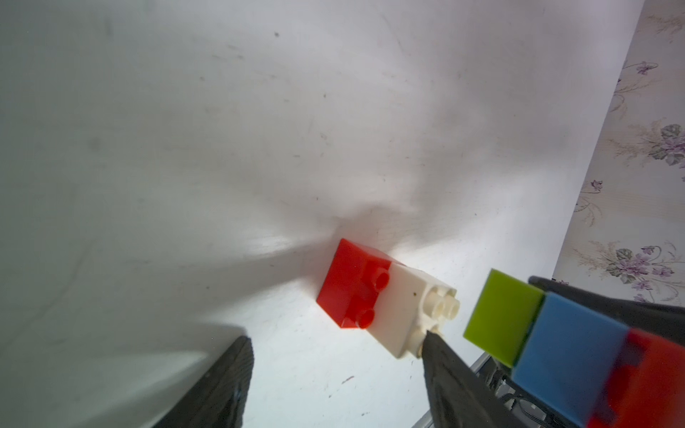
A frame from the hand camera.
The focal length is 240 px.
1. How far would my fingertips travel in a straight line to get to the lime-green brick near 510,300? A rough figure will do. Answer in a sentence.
Distance from the claw tips to the lime-green brick near 510,300 is estimated at 7 cm.
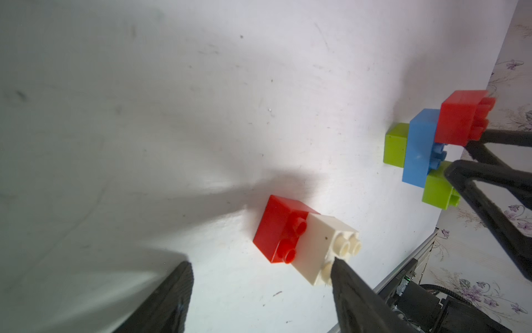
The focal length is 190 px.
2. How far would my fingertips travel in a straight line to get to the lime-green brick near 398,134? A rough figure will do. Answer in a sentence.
Distance from the claw tips to the lime-green brick near 398,134 is estimated at 17 cm.
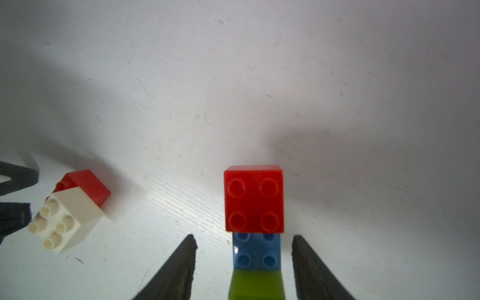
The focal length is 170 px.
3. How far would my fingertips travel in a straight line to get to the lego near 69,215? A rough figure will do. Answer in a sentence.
Distance from the claw tips to the lego near 69,215 is estimated at 13 cm.
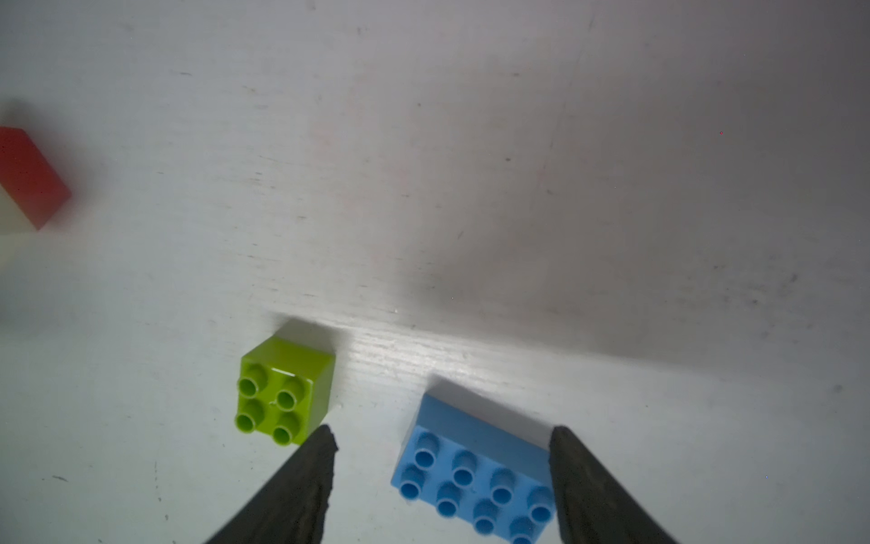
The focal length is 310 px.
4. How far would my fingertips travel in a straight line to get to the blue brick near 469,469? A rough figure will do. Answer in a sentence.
Distance from the claw tips to the blue brick near 469,469 is estimated at 3 cm.
